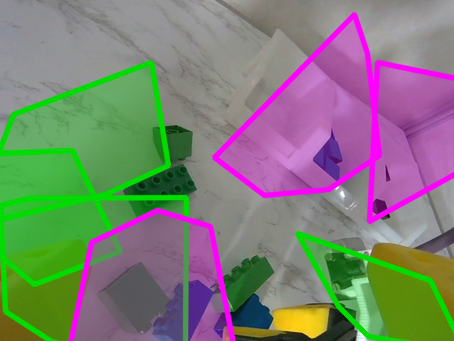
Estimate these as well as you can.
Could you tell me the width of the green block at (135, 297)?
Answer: Approx. 3.9 centimeters
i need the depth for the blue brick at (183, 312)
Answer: Approx. 21.7 centimeters
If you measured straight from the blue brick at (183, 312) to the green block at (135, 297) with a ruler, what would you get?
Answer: Approx. 4.1 centimeters
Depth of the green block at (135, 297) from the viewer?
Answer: Approx. 20.2 centimeters
